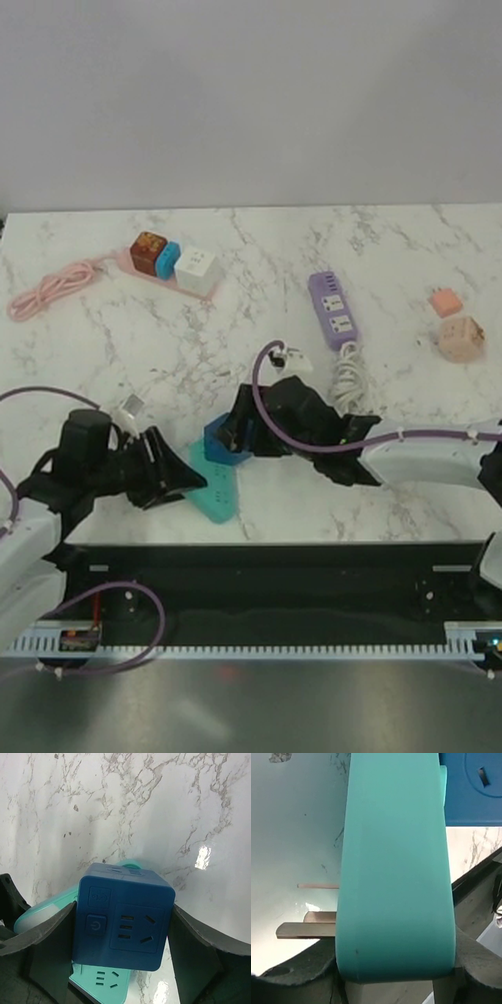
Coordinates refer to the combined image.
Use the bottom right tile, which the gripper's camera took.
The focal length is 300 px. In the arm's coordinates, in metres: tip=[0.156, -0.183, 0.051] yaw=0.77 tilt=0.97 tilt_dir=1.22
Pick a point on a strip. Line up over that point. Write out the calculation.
Strip: at (393, 842)
Going straight down, the gripper lands at: (333, 882)
Error right in the picture ≈ -0.036 m (as if seen from straight overhead; perspective puts the point's pixel right of the landing spot)
Error up in the picture ≈ 0.056 m
Picture right, in the arm's axes = (cos(yaw), sin(yaw)) = (cos(0.77), sin(0.77)) = (0.718, 0.696)
Picture up, in the arm's axes = (-sin(yaw), cos(yaw)) = (-0.696, 0.718)
Move = error right · picture right + error up · picture up = -0.036 · (0.718, 0.696) + 0.056 · (-0.696, 0.718) = (-0.065, 0.015) m
New position = tip + move = (0.156, -0.183) + (-0.065, 0.015) = (0.091, -0.168) m
Length of the move = √((-0.065)² + 0.015²) = 0.067 m
Lined up before moving (within 0.02 m)? 0.067 ≥ 0.02, so no
